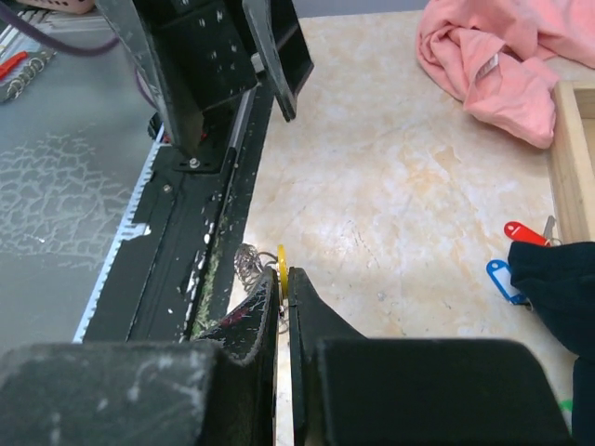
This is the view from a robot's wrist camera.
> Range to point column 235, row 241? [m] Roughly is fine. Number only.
0.46
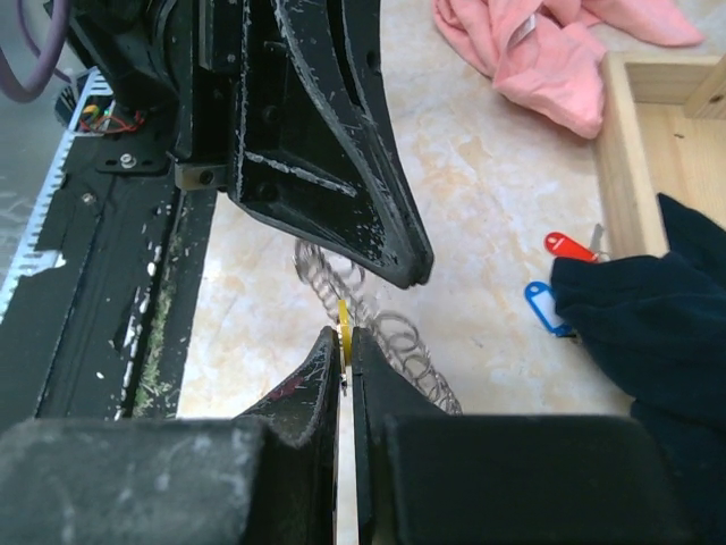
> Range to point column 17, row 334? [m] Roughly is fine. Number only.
0.36
